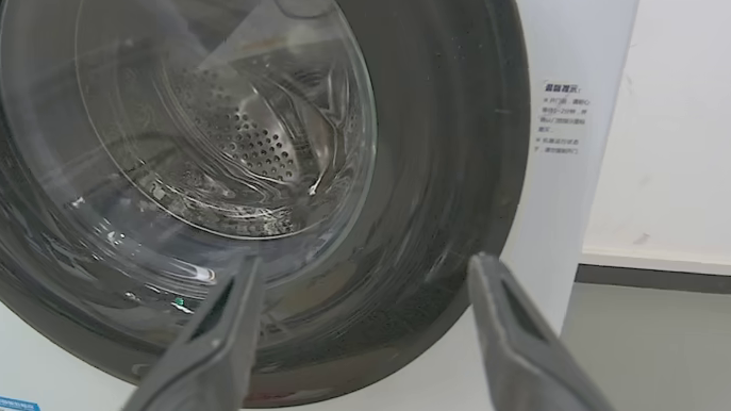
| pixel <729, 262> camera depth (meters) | 1.021 |
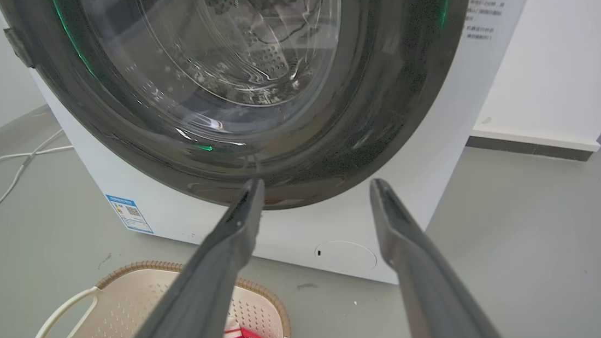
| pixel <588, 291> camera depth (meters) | 0.518 |
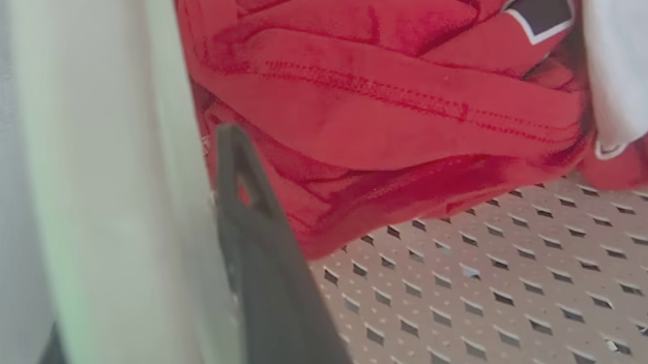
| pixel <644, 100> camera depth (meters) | 0.219 |
